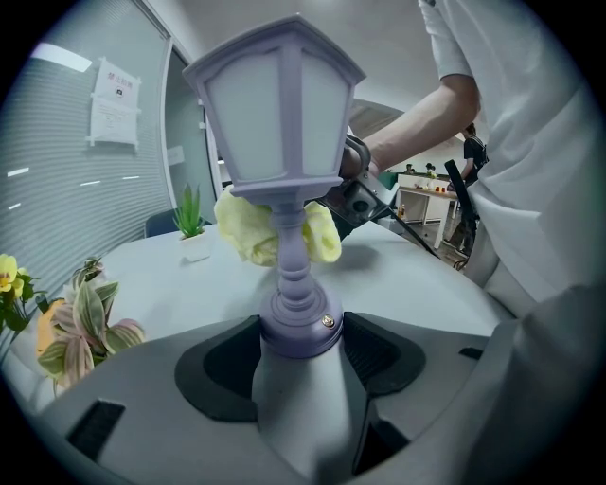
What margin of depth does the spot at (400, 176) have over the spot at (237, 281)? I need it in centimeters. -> Approximately 175.0 cm
